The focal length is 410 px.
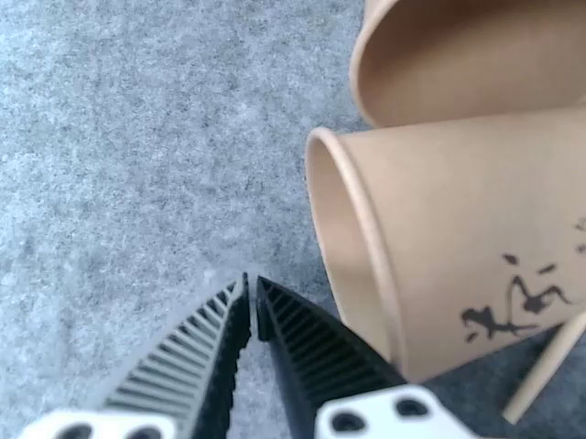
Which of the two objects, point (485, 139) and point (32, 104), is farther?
point (32, 104)

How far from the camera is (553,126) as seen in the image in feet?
0.344

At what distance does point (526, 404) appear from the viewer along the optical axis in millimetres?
125

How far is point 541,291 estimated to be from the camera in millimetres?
96

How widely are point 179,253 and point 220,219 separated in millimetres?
21

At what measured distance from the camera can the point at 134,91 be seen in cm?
17.3

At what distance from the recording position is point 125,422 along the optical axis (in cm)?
7.1

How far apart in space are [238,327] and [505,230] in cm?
7.2

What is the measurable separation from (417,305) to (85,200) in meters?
0.137

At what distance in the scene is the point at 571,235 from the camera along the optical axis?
0.095m

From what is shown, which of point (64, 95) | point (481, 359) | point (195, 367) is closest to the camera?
point (195, 367)

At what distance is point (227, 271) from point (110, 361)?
0.184 ft

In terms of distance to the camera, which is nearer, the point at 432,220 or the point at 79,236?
the point at 432,220

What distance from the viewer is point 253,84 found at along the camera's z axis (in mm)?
165

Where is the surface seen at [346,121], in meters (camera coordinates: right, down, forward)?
(0.021, -0.039, 0.157)

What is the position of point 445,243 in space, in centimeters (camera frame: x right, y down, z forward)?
(3.4, 0.5, 9.2)

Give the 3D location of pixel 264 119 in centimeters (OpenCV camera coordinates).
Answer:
(-1.1, -4.1, 16.2)

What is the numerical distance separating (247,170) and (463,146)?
84 mm

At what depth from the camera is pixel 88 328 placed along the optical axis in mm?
160

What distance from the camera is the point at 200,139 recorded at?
164 millimetres

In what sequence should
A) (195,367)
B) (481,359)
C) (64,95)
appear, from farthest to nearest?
(64,95)
(481,359)
(195,367)

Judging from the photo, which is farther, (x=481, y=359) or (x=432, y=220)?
(x=481, y=359)
